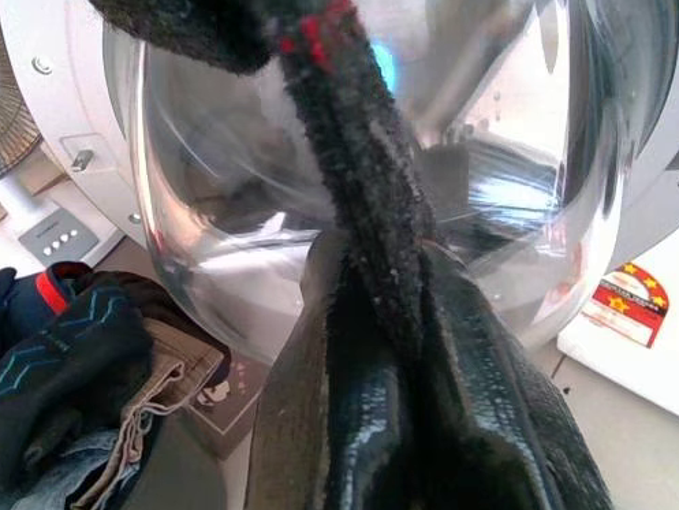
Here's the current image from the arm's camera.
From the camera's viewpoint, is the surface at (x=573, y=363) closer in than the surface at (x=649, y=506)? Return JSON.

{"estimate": false}

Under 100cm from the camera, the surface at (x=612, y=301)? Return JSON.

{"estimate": true}

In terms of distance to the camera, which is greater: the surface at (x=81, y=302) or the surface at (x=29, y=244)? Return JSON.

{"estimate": "surface at (x=29, y=244)"}

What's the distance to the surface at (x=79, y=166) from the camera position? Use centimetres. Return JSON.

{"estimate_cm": 37.4}

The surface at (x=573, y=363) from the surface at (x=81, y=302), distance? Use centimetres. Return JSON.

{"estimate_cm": 55.6}

